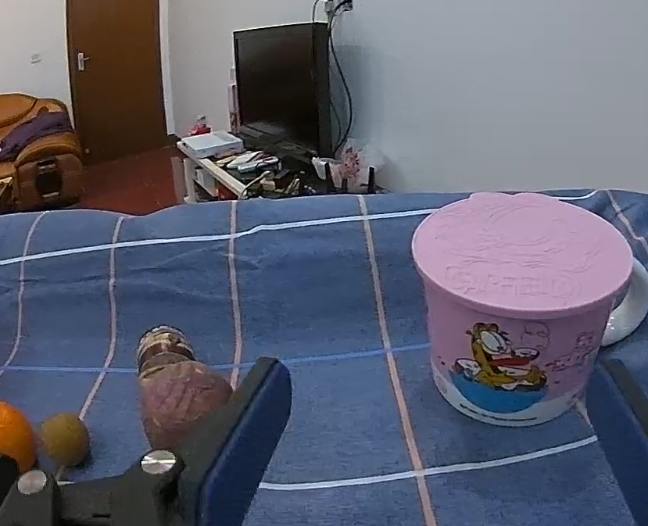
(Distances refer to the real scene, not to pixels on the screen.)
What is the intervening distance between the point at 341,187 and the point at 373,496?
1.269 m

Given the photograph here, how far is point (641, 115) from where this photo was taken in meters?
0.726

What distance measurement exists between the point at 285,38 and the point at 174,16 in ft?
8.514

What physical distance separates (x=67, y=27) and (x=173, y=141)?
4.933 feet

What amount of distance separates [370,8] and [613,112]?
2.901 ft

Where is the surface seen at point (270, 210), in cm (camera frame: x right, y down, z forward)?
(-3.7, -3.5, 32.8)

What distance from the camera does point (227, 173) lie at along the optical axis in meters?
1.806

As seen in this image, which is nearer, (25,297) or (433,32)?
(25,297)

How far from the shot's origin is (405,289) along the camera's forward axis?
0.964 feet

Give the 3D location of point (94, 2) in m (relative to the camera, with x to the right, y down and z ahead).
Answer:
(-2.149, -2.162, 3.427)

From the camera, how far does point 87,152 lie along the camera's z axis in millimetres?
3878

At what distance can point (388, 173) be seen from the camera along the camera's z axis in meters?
1.491

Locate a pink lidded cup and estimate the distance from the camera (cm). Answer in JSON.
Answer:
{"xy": [521, 309], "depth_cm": 16.8}

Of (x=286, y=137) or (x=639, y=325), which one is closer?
(x=639, y=325)

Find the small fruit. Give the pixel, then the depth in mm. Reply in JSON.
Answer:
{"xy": [64, 438], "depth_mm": 199}

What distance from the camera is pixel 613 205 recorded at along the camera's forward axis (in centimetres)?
29.7

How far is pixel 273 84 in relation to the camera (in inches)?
67.79

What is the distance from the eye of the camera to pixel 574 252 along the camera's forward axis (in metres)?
0.193

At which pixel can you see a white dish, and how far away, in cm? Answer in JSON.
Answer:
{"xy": [631, 304], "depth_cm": 22.6}

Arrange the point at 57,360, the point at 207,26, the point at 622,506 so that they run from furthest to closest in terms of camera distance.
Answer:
the point at 207,26 → the point at 57,360 → the point at 622,506
